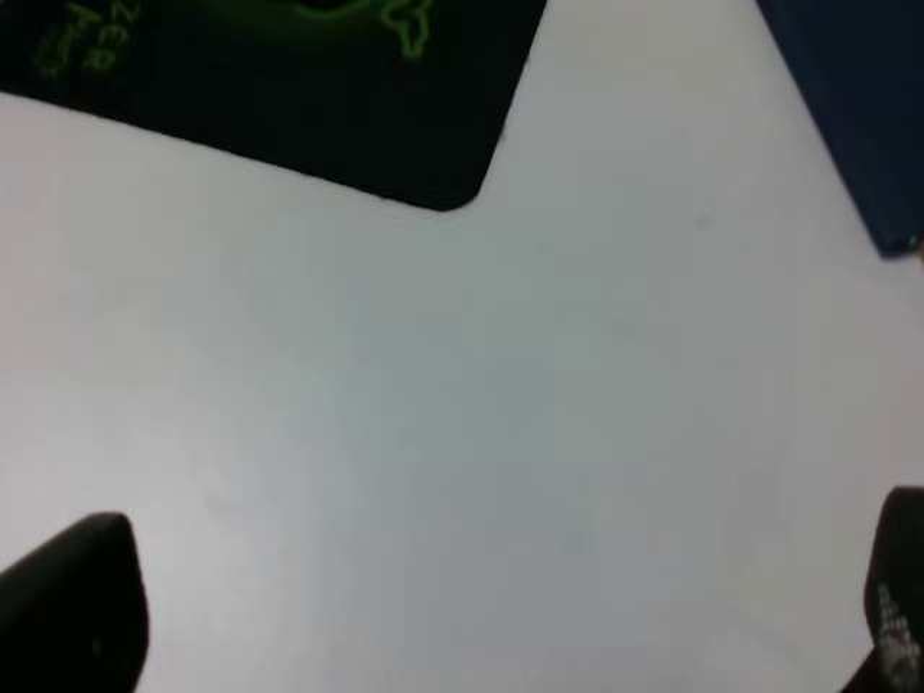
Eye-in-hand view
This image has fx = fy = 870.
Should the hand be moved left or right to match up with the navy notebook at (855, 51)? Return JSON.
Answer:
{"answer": "right"}
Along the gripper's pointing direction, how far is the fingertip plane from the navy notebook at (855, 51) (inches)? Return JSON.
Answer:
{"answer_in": 11.9}
